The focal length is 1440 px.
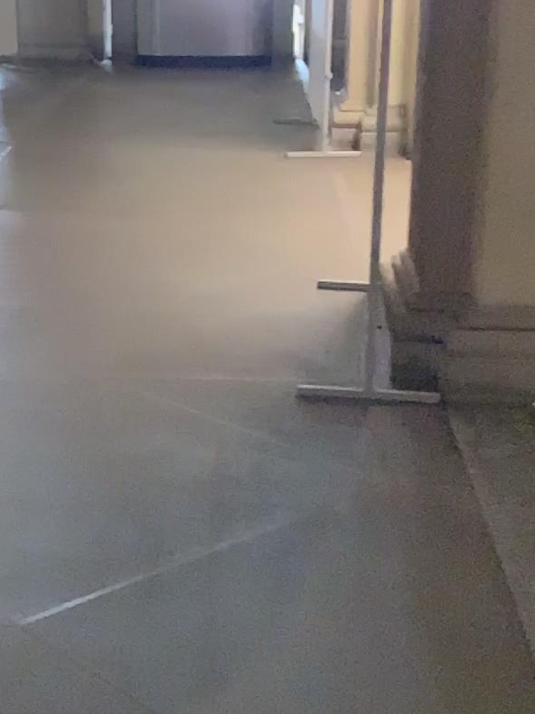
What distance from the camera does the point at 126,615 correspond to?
3.02m

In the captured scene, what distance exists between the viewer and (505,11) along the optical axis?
13.4 ft

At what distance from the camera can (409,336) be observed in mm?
4405

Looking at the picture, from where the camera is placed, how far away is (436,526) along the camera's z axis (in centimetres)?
347

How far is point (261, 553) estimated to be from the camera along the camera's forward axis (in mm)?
3308

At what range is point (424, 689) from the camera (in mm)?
2771

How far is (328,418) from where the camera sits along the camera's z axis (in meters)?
4.12

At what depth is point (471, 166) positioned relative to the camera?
14.0 feet
